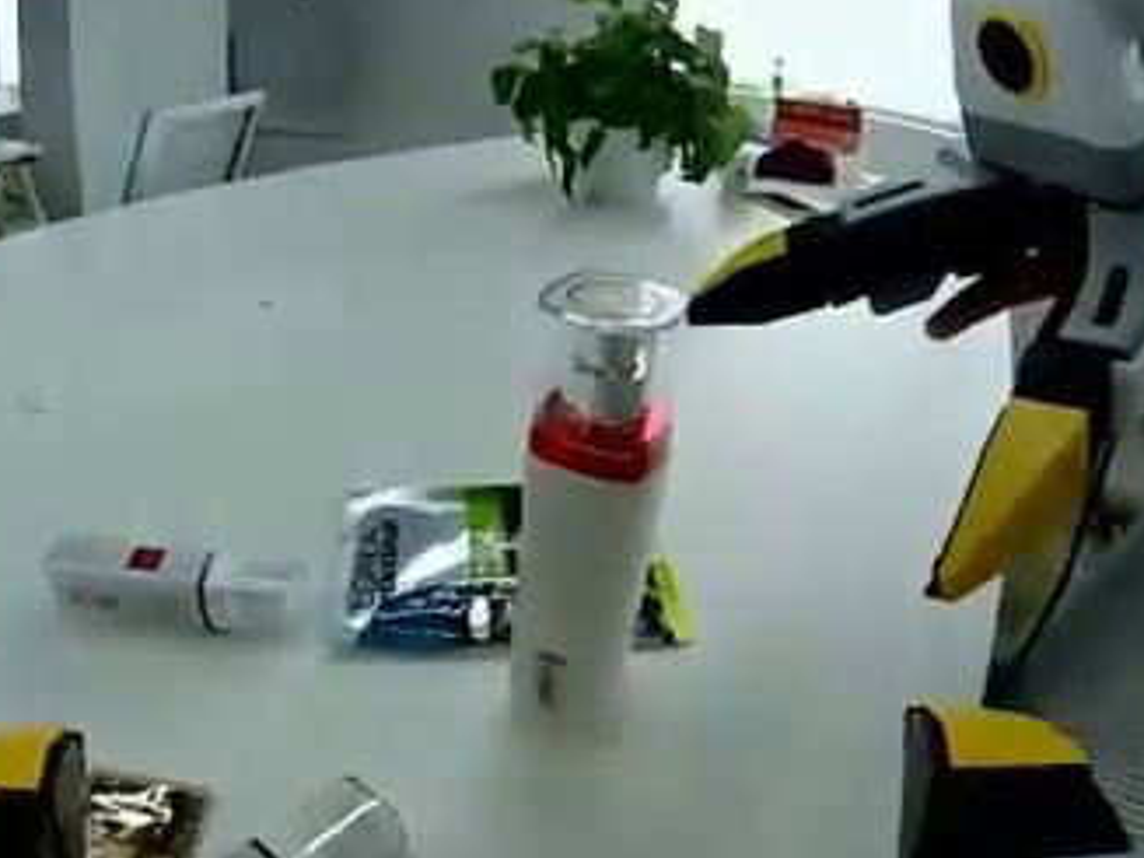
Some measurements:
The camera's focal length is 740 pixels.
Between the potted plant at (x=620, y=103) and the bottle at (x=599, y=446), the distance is 87 centimeters.
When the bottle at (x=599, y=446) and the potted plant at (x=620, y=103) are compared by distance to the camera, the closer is the bottle.
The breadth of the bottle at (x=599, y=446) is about 4 centimeters.
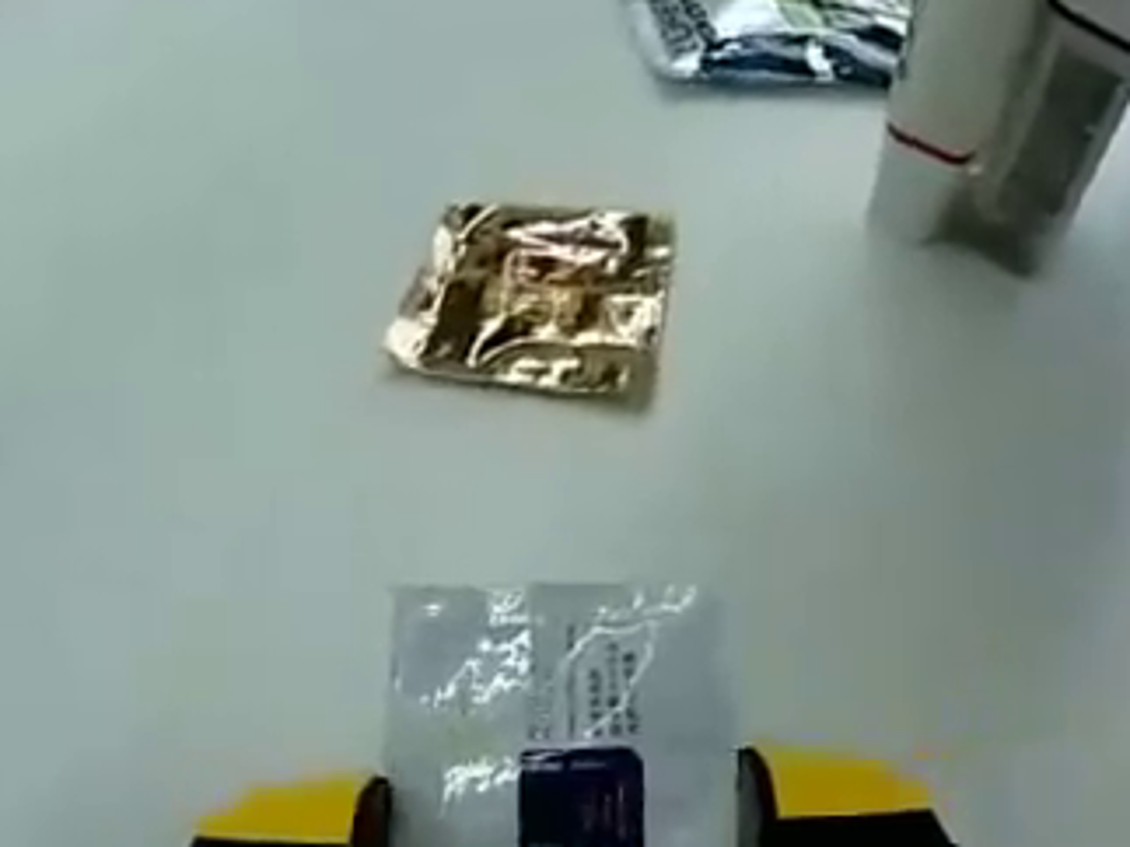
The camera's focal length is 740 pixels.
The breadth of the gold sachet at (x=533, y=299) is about 6 centimeters.
